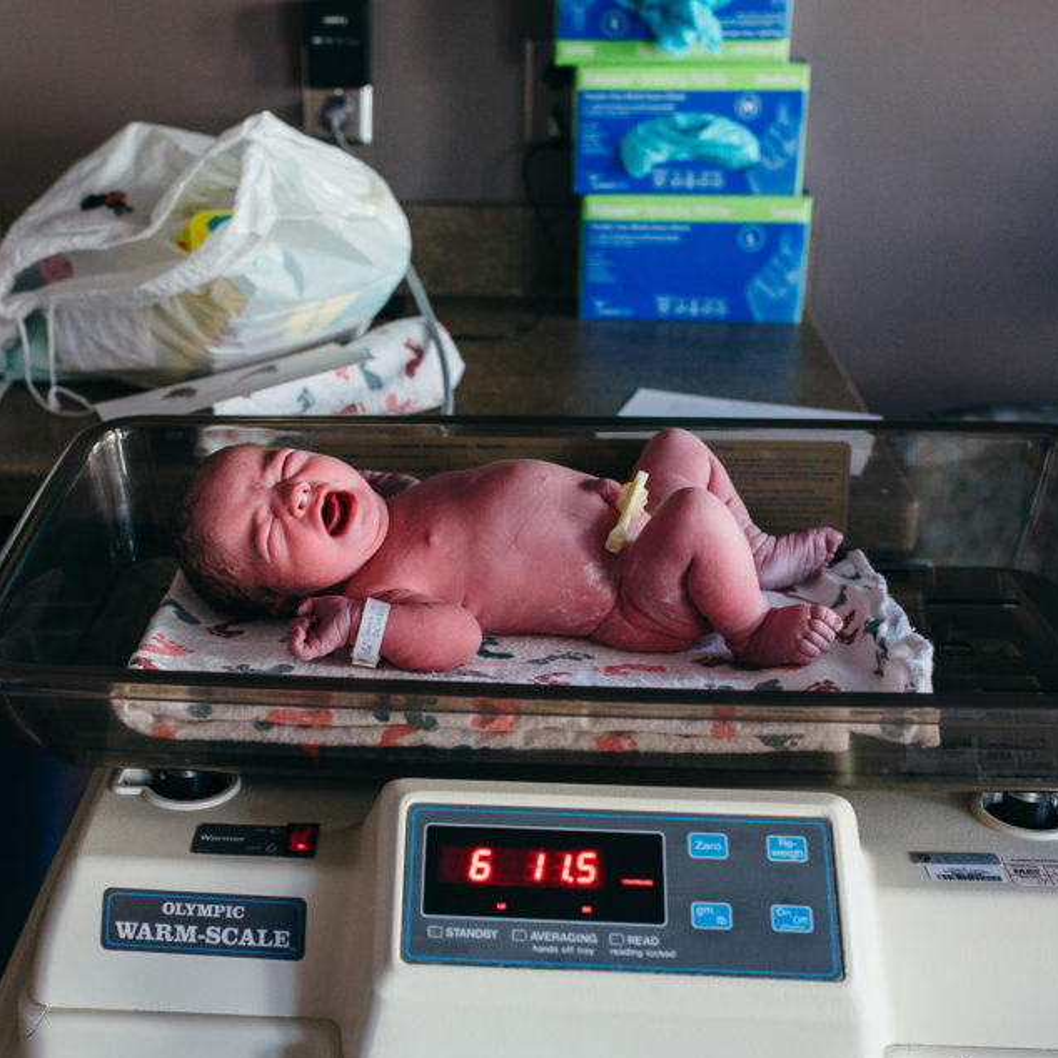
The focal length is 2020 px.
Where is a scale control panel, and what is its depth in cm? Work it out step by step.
Position in the image: (623, 893)
Edges: (408, 881), (835, 903)
Apparent span = √((835 - 408)² + (903 - 881)²) = 428 px
Real span ≈ 22.4 cm
Distance from the camera = focal length × real span / apparent span = 2020 × 22.4 / 428 = 105.7 cm
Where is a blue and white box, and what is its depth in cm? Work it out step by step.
Position in the image: (695, 259)
Edges: (581, 259), (806, 257)
Apparent span = √((806 - 581)² + (259 - 257)²) = 225 px
Real span ≈ 21.7 cm
Distance from the camera = focal length × real span / apparent span = 2020 × 21.7 / 225 = 194.8 cm
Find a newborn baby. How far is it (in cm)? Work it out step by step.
Position in the image: (496, 558)
Edges: (179, 538), (820, 568)
Apparent span = √((820 - 179)² + (568 - 538)²) = 642 px
Real span ≈ 39.6 cm
Distance from the camera = focal length × real span / apparent span = 2020 × 39.6 / 642 = 124.6 cm
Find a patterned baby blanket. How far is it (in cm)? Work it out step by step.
Position in the image: (539, 659)
Edges: (115, 708), (928, 673)
Apparent span = √((928 - 115)² + (708 - 673)²) = 814 px
Real span ≈ 47.8 cm
Distance from the camera = focal length × real span / apparent span = 2020 × 47.8 / 814 = 118.6 cm
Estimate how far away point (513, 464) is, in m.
1.281
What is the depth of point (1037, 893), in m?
1.065
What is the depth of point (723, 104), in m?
1.867
